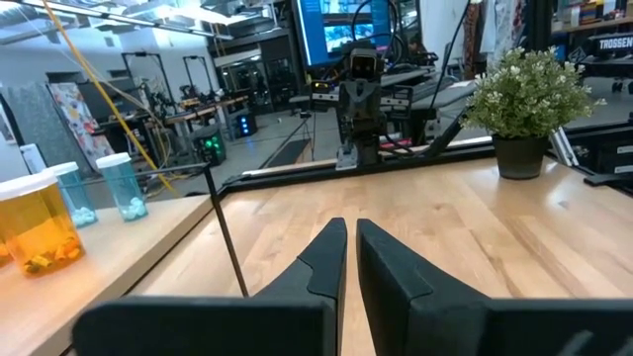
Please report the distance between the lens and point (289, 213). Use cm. about 62.8 cm
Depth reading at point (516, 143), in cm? about 54.2 cm
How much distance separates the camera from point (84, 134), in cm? about 454.3 cm
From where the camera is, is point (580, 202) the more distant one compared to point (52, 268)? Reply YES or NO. YES
